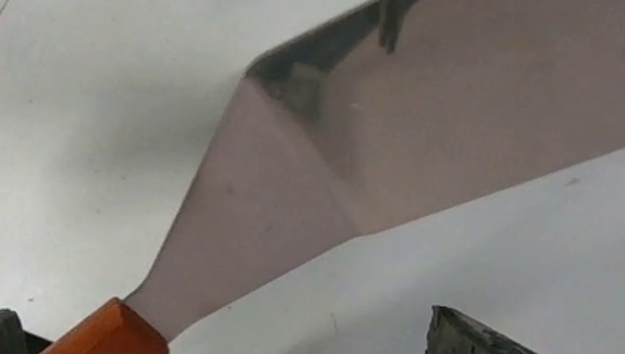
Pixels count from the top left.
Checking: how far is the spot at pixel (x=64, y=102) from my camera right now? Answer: 179 millimeters
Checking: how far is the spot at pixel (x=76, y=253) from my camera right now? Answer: 219 millimeters
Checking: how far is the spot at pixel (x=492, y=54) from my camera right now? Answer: 174 millimeters
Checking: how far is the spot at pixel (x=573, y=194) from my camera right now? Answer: 207 millimeters
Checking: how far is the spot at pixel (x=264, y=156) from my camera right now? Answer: 194 millimeters
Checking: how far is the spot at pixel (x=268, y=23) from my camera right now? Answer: 167 millimeters
